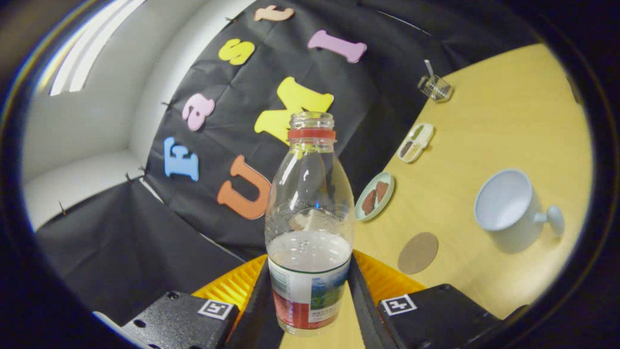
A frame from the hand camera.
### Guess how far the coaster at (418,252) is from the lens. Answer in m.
0.303 m.

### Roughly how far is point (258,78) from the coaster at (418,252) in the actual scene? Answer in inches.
Somewhere around 43.5 in.

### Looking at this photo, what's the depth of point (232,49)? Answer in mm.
It's about 944 mm away.

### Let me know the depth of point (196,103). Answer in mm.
I'd say 1041 mm.

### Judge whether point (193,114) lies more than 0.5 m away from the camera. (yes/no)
yes

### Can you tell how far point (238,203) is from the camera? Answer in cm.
Somewhere near 100.2 cm.

